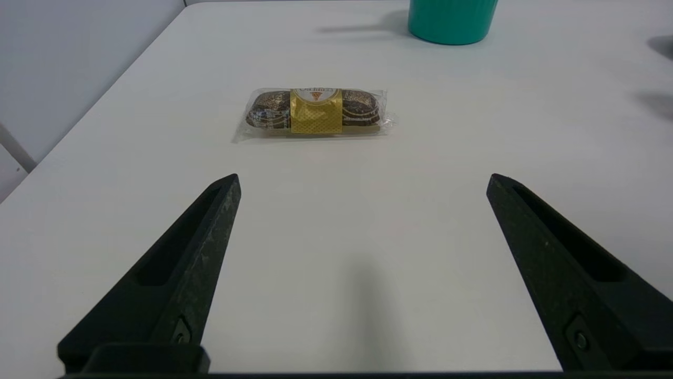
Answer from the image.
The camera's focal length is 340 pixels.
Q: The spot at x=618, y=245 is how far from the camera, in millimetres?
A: 209 millimetres
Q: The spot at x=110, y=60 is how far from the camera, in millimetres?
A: 366 millimetres
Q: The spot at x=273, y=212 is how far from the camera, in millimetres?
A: 232 millimetres
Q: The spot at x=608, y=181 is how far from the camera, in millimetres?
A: 248 millimetres
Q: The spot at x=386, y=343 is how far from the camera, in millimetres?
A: 170 millimetres
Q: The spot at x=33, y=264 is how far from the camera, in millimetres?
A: 206 millimetres
